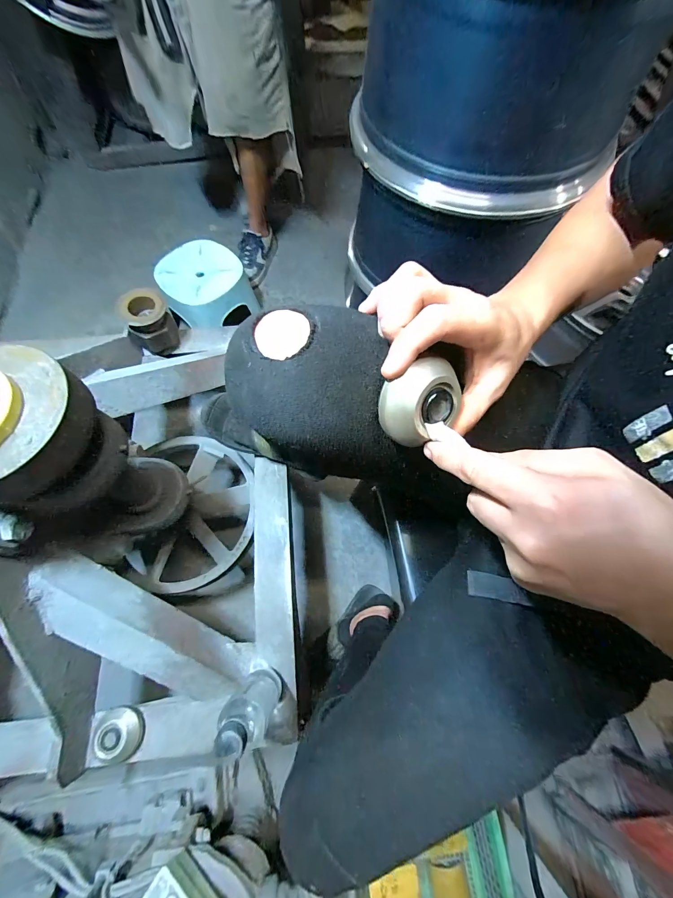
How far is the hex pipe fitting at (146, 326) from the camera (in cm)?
66.8
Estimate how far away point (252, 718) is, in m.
0.39
